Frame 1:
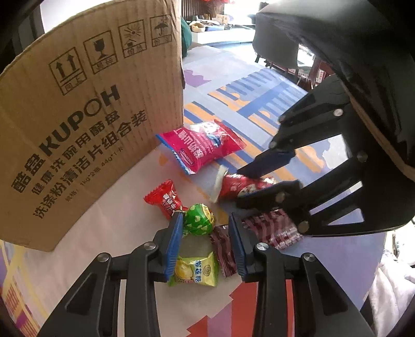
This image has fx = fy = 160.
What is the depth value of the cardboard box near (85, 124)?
Approximately 7.9 centimetres.
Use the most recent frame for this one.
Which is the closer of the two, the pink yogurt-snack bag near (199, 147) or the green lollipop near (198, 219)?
The green lollipop.
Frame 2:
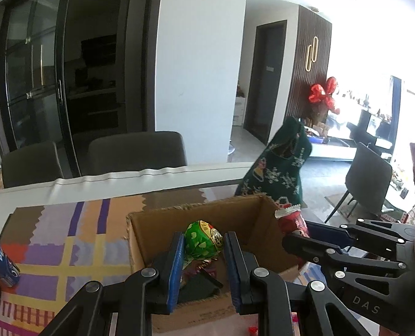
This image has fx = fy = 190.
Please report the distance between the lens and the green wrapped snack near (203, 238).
Approximately 11.4 centimetres.
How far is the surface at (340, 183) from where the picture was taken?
Approximately 216.3 centimetres.
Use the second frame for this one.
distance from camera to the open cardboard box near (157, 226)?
Approximately 27.1 centimetres.
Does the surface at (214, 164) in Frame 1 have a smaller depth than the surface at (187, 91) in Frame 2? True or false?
True.
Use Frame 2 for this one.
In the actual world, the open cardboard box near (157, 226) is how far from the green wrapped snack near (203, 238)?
Approximately 17.9 centimetres.
